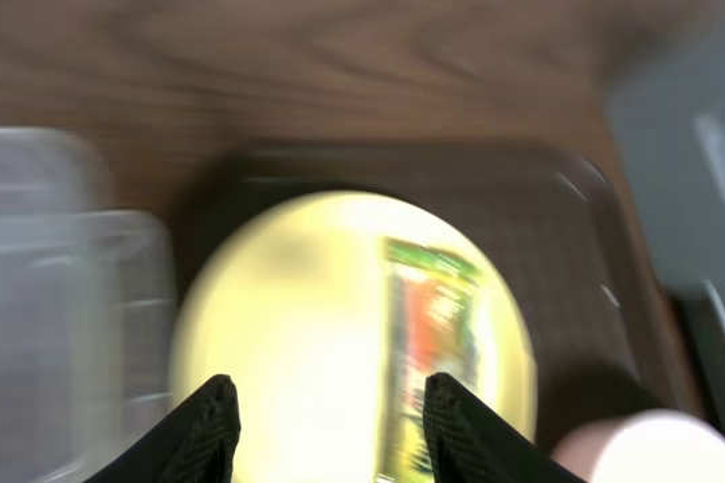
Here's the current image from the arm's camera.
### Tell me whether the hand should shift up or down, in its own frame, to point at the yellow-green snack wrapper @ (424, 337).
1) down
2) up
1

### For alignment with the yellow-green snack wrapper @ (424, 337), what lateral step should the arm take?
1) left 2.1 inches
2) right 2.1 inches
2

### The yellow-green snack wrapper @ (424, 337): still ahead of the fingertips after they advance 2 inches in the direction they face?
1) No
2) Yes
2

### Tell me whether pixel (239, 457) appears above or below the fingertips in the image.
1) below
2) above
1

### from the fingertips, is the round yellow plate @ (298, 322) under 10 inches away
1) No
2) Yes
2

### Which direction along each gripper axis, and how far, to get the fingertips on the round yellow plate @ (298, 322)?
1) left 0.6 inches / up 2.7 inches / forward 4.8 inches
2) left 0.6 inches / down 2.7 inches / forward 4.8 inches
2

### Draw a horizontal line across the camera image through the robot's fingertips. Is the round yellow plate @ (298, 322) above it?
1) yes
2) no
1

